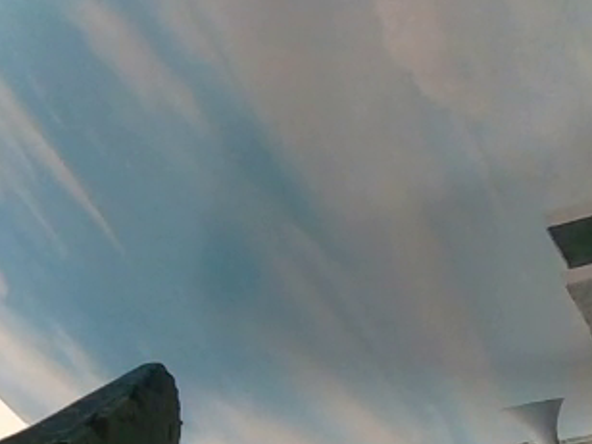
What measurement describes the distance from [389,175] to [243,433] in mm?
77

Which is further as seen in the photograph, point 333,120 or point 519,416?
point 519,416

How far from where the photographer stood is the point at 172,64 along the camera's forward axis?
130mm

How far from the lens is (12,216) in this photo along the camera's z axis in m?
0.16

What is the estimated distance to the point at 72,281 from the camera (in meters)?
0.17

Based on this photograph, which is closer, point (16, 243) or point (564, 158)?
point (564, 158)

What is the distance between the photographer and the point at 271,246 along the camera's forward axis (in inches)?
5.73

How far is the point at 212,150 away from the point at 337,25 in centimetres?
3.1

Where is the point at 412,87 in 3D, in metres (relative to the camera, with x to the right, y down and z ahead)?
(0.017, -0.019, 0.120)

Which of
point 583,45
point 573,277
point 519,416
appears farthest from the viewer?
point 519,416

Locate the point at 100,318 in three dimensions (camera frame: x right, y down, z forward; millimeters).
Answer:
(-38, 19, 169)

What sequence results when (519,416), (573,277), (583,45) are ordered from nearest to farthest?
(583,45)
(573,277)
(519,416)

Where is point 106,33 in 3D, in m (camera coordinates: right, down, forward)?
(-0.027, -0.028, 0.130)

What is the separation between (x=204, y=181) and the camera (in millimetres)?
141

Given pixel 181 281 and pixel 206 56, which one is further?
pixel 181 281

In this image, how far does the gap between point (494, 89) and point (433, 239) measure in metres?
0.03

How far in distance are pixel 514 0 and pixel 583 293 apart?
51 mm

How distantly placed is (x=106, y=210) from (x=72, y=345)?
39 millimetres

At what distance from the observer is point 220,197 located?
142 millimetres

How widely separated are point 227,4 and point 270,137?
0.070 ft

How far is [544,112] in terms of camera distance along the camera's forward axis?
0.380ft

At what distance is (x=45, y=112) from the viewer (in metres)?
0.14

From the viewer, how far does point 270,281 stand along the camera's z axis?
15.1 centimetres
